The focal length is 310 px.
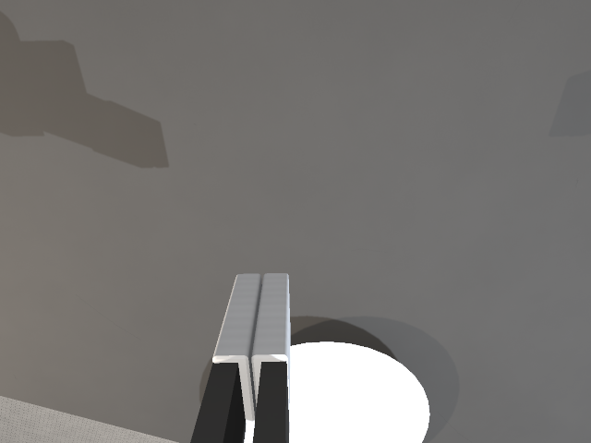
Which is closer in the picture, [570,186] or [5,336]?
[570,186]

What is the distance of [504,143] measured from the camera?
0.610 feet

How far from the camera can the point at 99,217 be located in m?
0.199

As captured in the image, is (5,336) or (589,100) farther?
(5,336)

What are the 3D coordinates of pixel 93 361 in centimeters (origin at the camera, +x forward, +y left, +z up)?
(24.2, 15.9, -11.0)

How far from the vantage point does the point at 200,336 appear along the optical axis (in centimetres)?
23.5

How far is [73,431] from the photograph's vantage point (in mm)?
1544

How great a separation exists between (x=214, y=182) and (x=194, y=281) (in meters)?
0.074

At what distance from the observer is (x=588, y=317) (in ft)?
0.767

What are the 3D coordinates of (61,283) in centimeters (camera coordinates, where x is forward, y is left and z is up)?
(21.6, 16.4, -4.4)

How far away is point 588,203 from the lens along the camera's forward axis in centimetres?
20.1

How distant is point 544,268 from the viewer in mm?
218

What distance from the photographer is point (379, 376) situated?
239mm

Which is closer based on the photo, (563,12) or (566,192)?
(563,12)

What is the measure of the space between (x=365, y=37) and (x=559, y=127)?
0.128m

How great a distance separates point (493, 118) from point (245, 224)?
163 mm

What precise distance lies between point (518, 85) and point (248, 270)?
198 mm
